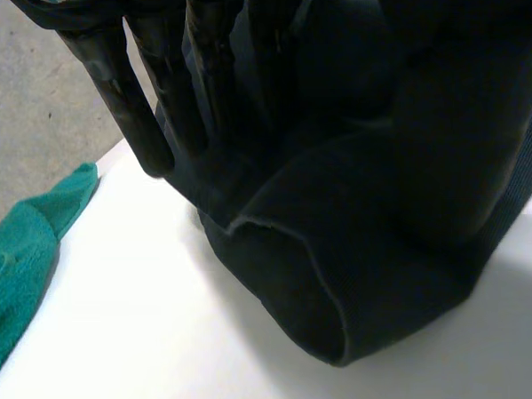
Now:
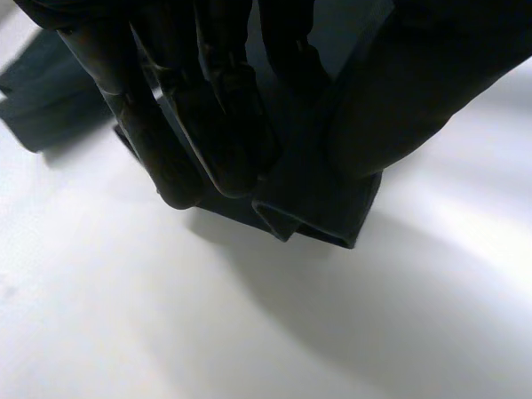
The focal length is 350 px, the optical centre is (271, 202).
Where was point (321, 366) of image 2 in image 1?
out of view
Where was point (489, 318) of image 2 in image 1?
out of view
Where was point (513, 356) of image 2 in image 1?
out of view
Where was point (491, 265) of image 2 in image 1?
out of view
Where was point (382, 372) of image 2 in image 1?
out of view
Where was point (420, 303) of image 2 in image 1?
out of view
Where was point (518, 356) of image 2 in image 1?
out of view
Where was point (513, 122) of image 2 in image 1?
out of view
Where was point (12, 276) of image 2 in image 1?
out of view
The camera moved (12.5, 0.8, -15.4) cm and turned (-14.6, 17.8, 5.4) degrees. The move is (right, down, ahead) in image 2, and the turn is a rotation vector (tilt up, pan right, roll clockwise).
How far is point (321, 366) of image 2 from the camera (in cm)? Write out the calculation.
Same point in image 1: out of view, so can't triangulate
Depth ≈ 16.7 cm
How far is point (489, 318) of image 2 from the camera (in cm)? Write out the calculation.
Same point in image 1: out of view, so can't triangulate
Depth ≈ 15.6 cm
